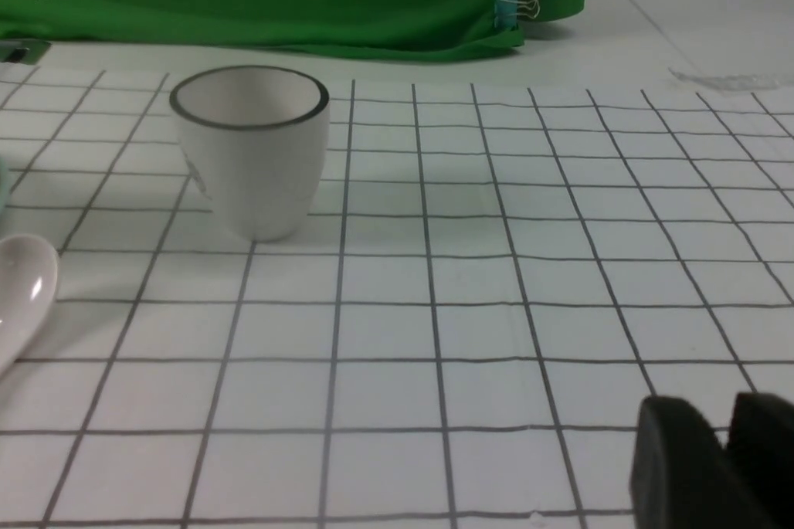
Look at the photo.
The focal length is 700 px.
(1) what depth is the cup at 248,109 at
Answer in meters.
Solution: Roughly 0.381 meters.
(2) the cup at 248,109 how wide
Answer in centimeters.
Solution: Best guess: 6.7 centimeters.
